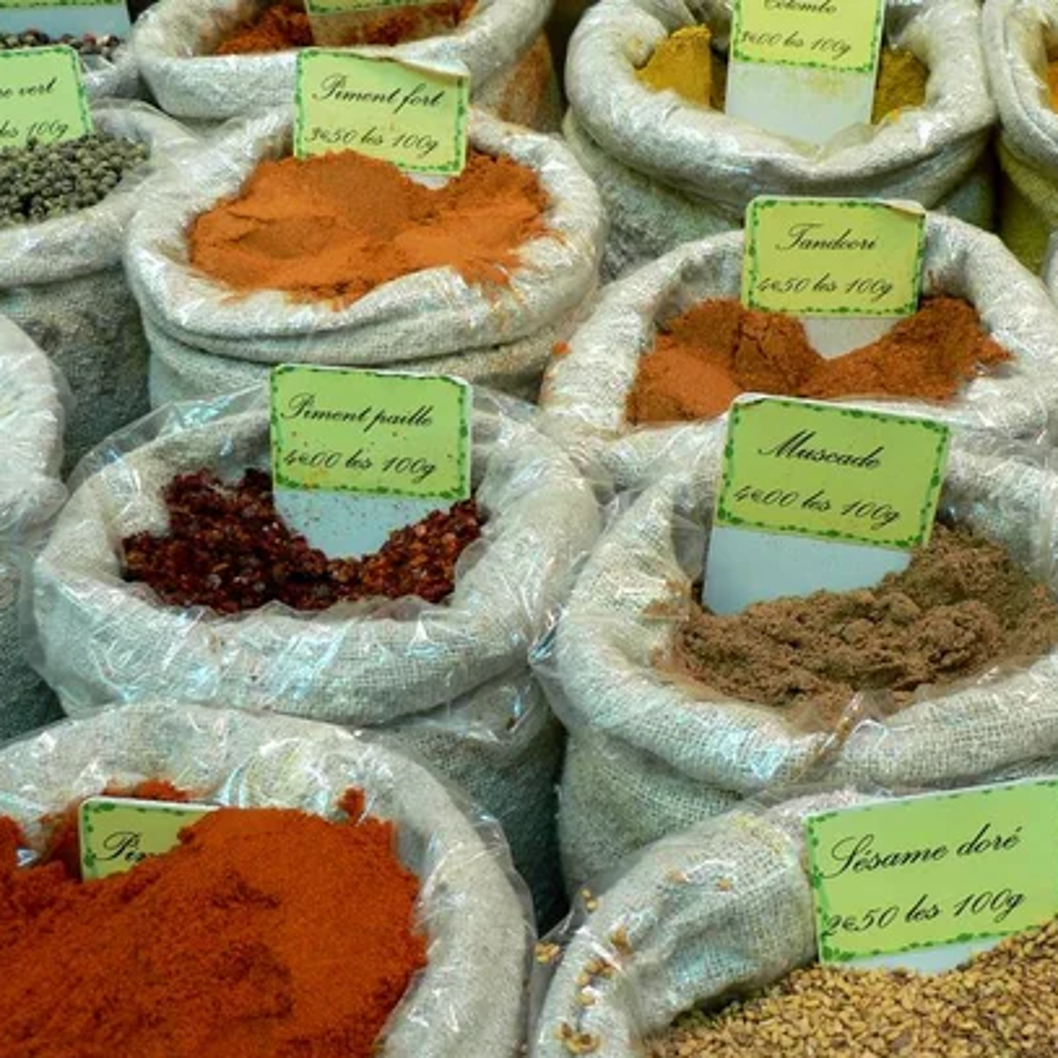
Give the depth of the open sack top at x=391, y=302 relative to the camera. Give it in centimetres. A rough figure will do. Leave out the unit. 126
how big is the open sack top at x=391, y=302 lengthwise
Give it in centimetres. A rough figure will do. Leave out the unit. 24
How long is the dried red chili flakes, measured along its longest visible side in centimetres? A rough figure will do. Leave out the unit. 16
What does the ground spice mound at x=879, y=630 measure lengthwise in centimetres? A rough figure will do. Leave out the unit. 17
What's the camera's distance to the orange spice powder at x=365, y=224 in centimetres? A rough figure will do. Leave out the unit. 138
